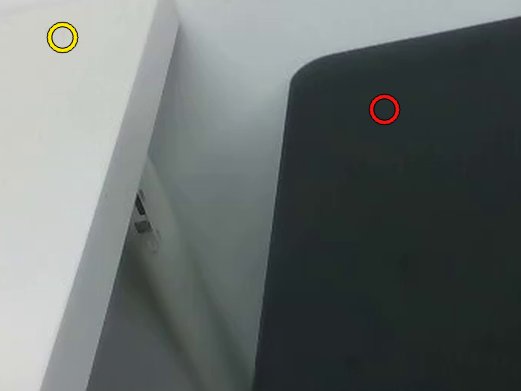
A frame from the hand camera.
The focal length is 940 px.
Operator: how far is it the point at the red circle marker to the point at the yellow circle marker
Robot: 9.2 in
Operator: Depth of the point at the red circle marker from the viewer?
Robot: 24.0 in
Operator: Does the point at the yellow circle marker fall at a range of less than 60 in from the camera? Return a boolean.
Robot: true
